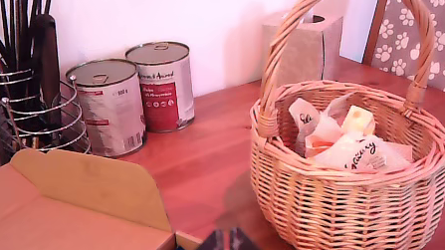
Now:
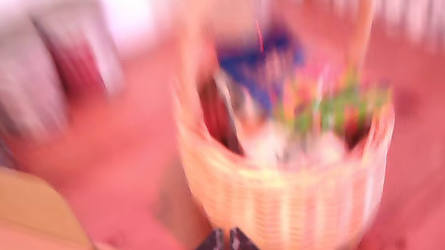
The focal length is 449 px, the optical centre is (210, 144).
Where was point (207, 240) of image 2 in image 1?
on the gripper
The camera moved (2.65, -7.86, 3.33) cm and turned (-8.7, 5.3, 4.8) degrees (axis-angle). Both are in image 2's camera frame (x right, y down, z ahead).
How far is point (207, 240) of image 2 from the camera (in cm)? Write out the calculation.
Match in image 1: it moves with the camera, so can't triangulate
Estimated depth ≈ 12.3 cm
